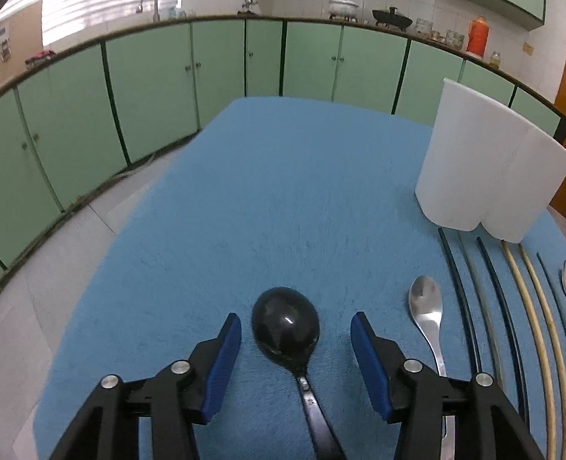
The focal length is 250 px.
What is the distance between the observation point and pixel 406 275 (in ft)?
0.516

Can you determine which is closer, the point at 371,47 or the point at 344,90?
the point at 371,47

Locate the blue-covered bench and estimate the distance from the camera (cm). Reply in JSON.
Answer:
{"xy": [254, 202], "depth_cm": 20.5}

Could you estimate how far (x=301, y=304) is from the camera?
122 millimetres

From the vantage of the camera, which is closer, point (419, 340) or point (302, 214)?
point (419, 340)

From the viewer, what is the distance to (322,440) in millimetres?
86

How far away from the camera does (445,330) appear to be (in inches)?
5.00

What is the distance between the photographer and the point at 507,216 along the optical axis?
171 millimetres

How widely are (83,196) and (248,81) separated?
1284mm

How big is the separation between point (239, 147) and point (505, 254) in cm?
30.2

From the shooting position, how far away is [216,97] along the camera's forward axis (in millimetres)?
1398

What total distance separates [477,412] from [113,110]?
137.9cm

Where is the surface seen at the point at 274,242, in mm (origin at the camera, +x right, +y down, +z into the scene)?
(-6, 8, 174)

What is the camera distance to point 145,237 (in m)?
0.174

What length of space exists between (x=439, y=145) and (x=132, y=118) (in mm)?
1322

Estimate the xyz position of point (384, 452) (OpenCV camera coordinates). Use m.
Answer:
(0.048, 0.107, 0.079)

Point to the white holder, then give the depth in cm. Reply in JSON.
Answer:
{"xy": [486, 169], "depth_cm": 14.6}

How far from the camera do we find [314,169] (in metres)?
0.244

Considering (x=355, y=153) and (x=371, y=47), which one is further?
(x=371, y=47)
